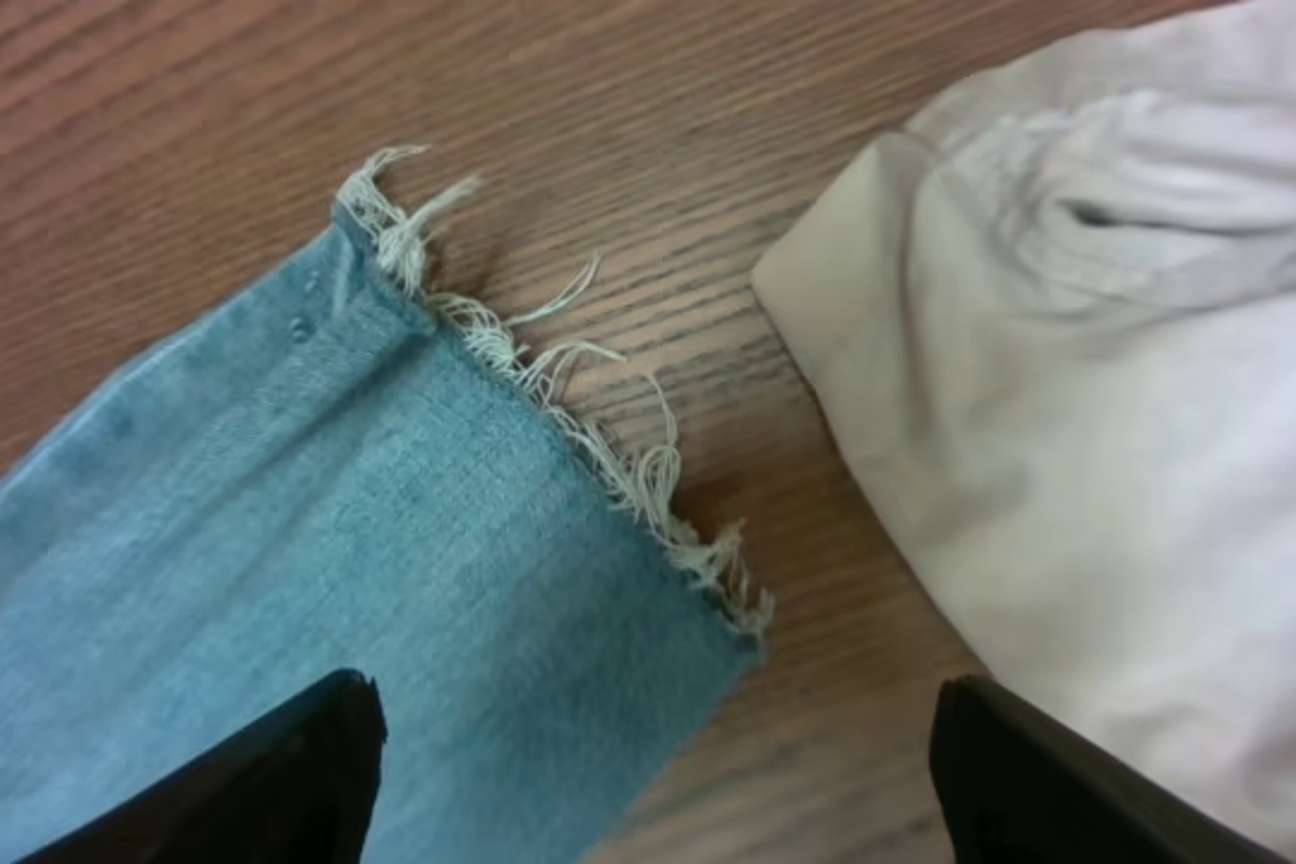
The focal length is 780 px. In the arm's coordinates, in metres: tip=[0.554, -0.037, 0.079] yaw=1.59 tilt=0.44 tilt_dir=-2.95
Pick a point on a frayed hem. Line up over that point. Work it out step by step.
Frayed hem: at (639, 476)
Spot straight below the gripper: (685, 583)
Gap right in the image ≈ -0.012 m
Gap up in the image ≈ 0.023 m
Image right, in the arm's axes = (cos(yaw), sin(yaw)) = (cos(1.59), sin(1.59)) = (-0.019, 1.000)
Image up, in the arm's axes = (-sin(yaw), cos(yaw)) = (-1.000, -0.019)
Move = gap right × image right + gap up × image up = -0.012 × (-0.019, 1.000) + 0.023 × (-1.000, -0.019) = (-0.023, -0.012) m
Goal = tip + move = (0.554, -0.037) + (-0.023, -0.012) = (0.531, -0.049) m
Distance to move = √((-0.023)² + (-0.012)²) = 0.026 m
Lined up before the move (within 0.02 m)? 0.026 ≥ 0.02, so no
